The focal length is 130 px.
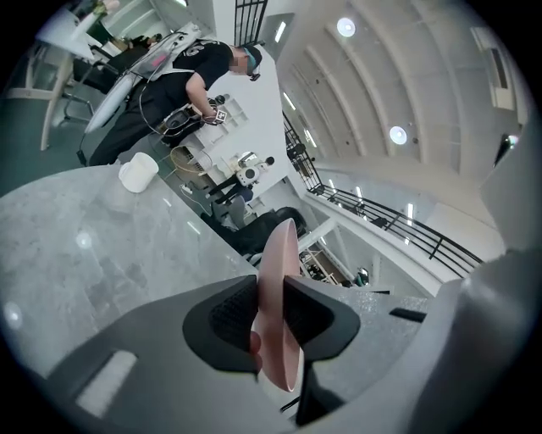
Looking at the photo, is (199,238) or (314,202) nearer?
(199,238)

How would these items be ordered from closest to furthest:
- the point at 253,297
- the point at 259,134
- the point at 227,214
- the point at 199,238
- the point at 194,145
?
the point at 253,297 → the point at 199,238 → the point at 227,214 → the point at 194,145 → the point at 259,134

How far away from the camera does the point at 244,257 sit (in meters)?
1.008

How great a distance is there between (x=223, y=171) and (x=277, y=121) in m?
2.002

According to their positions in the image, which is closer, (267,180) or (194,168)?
(194,168)

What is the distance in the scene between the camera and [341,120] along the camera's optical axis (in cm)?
415.8

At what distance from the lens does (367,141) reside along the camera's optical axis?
3.861m

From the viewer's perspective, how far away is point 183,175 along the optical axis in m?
2.111

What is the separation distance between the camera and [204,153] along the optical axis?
9.343ft

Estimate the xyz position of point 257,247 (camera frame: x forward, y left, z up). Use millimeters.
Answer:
(1005, 97, -274)

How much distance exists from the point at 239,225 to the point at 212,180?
90.58 inches

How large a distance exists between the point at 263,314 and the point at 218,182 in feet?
11.724

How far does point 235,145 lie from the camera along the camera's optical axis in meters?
3.010

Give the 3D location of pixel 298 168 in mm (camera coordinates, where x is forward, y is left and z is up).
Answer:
(5277, -1237, 1981)

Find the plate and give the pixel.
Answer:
(284, 262)

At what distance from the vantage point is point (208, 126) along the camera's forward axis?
261.2cm

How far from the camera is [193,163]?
9.145 feet

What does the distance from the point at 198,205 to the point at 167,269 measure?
6.637ft
